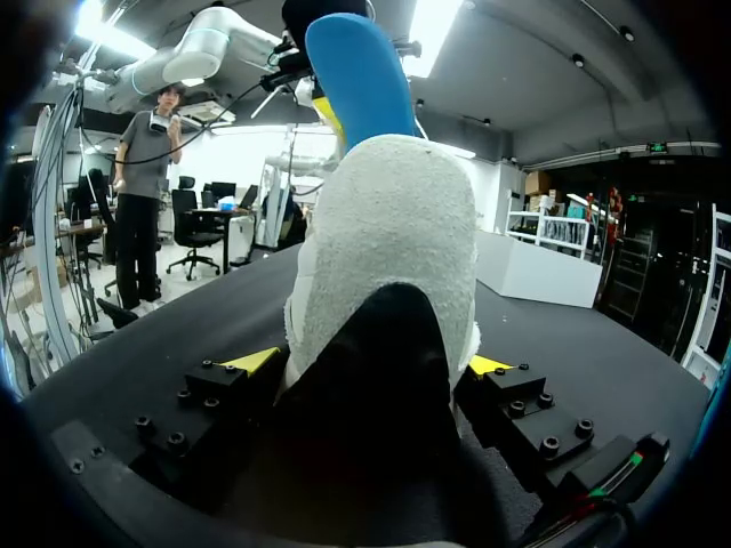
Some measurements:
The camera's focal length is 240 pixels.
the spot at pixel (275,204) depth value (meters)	1.991
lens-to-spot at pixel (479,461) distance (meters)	0.074
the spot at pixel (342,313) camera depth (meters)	0.074
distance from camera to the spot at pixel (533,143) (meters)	3.450
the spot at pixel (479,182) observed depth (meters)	4.425
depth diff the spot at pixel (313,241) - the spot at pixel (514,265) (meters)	-0.274
